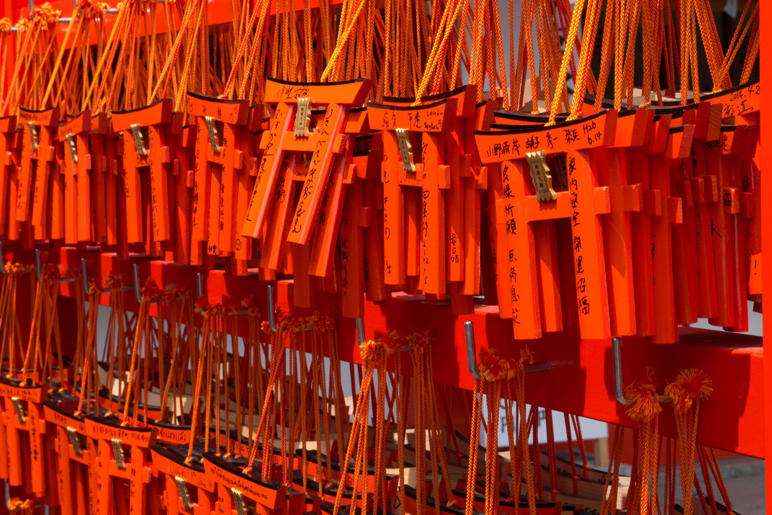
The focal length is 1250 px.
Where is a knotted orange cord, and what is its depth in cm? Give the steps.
Location: (304, 415)
Endpoints: (303, 331), (307, 493)
Apparent size = sqrt((307 - 303)^2 + (493 - 331)^2) = 162 px
Physical size ≈ 15.7 cm
Distance = focal length * physical size / apparent size = 1250 * 15.7 / 162 = 121.1 cm
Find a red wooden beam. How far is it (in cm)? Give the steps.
Location: (543, 389)
Endpoints: (8, 249), (759, 400)
Apparent size = sqrt((759 - 8)^2 + (400 - 249)^2) = 766 px
Physical size ≈ 60.7 cm
Distance = focal length * physical size / apparent size = 1250 * 60.7 / 766 = 99.1 cm
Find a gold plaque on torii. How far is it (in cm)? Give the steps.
Location: (541, 176)
Endpoints: (534, 152), (547, 200)
Apparent size = sqrt((547 - 534)^2 + (200 - 152)^2) = 50 px
Physical size ≈ 3.5 cm
Distance = focal length * physical size / apparent size = 1250 * 3.5 / 50 = 87.5 cm
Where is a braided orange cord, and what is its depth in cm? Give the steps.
Location: (267, 397)
Endpoints: (247, 474), (283, 320)
Apparent size = sqrt((283 - 247)^2 + (474 - 320)^2) = 158 px
Physical size ≈ 15.4 cm
Distance = focal length * physical size / apparent size = 1250 * 15.4 / 158 = 121.8 cm
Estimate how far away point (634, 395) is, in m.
0.902
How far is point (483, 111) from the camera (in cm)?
94.5
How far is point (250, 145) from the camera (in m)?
1.096
